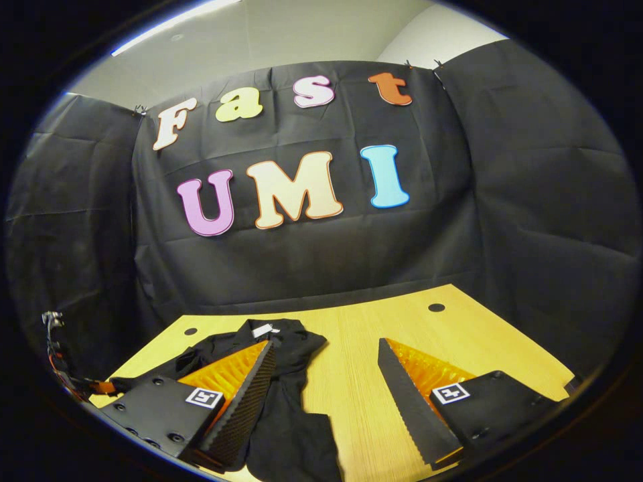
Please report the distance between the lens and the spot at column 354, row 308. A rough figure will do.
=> 65 centimeters
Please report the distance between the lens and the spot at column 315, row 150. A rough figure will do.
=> 83 centimeters
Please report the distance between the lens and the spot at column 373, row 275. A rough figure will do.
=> 88 centimeters
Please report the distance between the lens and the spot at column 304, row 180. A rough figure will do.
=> 84 centimeters
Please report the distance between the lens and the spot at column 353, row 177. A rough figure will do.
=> 83 centimeters
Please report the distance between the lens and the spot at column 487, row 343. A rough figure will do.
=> 33 centimeters
